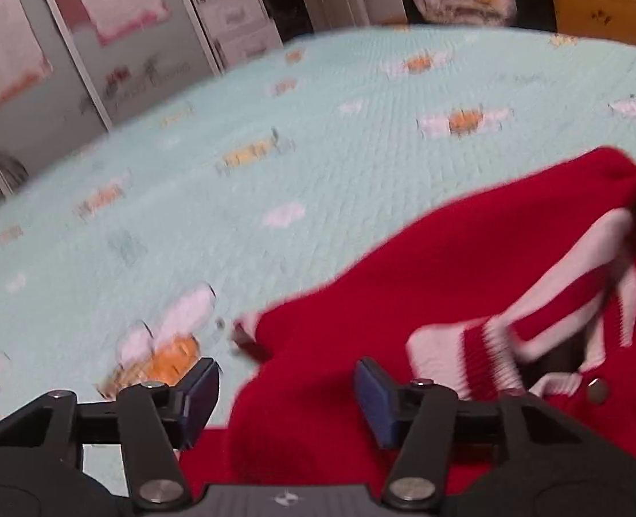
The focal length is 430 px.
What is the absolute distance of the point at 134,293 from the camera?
0.467 m

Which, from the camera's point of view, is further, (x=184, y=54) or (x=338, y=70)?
(x=184, y=54)

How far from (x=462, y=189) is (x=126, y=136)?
107.0 cm

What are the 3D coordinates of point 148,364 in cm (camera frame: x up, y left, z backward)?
(-9.8, 15.6, -36.5)

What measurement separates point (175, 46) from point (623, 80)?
2.192m

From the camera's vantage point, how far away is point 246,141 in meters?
0.766

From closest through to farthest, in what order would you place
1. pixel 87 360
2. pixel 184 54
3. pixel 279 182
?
pixel 87 360
pixel 279 182
pixel 184 54

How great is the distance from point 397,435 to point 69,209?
0.924 metres

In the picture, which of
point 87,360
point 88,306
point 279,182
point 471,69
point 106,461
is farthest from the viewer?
point 471,69

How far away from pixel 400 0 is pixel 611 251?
2.859 m

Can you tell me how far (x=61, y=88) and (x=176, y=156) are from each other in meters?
1.623

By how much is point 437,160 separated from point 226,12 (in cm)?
218.8

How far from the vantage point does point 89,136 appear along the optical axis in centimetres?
202.9

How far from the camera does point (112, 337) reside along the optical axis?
41.4 centimetres

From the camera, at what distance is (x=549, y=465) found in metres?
0.063

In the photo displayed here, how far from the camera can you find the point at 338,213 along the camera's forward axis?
0.470m

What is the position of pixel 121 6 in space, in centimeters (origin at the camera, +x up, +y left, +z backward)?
(136.2, 102.3, -182.7)

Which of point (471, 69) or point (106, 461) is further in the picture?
point (471, 69)

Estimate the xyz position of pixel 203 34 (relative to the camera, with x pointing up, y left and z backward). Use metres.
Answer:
(1.276, 0.631, -2.132)

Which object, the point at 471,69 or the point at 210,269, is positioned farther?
the point at 471,69

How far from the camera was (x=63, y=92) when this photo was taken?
73.07 inches

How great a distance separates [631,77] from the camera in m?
0.561

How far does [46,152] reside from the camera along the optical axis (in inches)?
75.99
